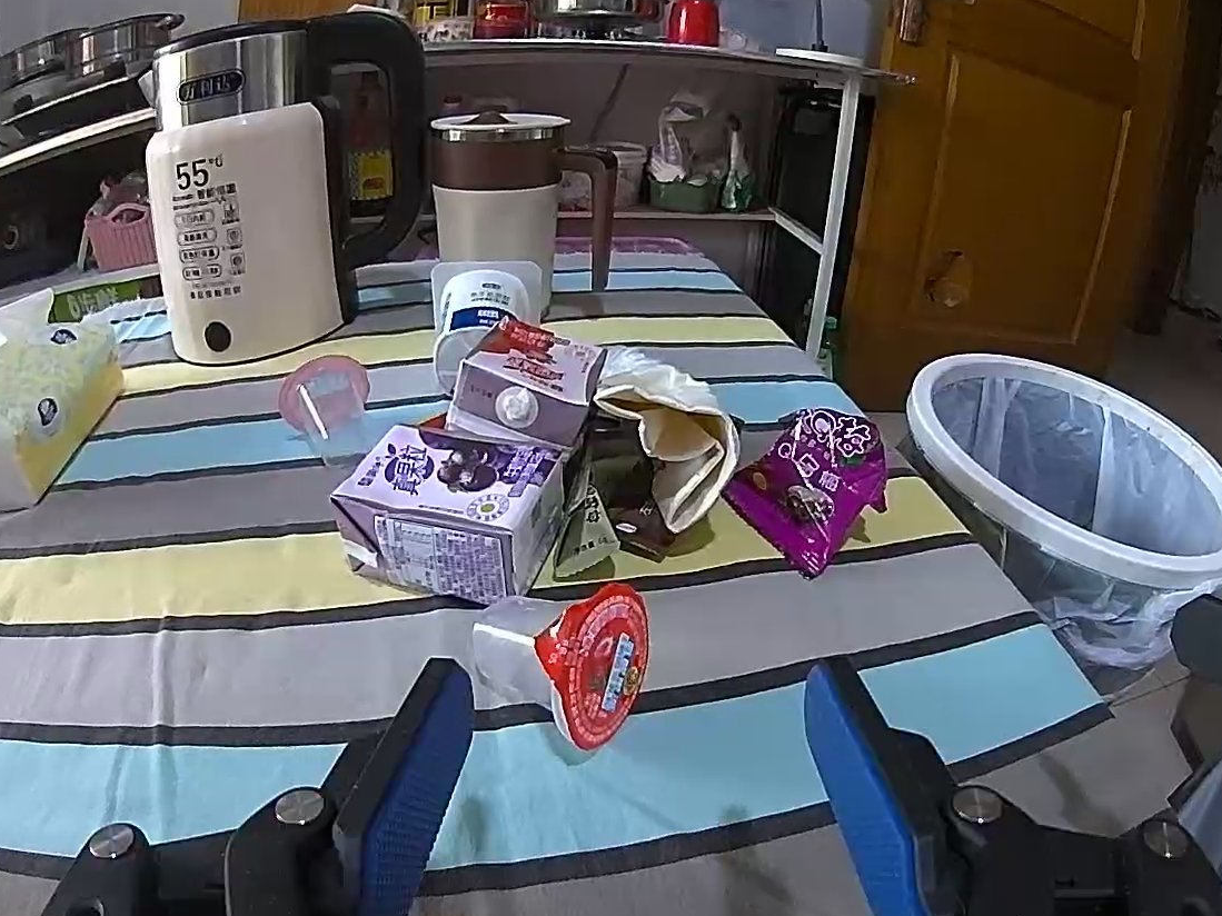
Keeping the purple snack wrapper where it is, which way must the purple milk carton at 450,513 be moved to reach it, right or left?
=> right
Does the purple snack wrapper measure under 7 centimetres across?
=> yes
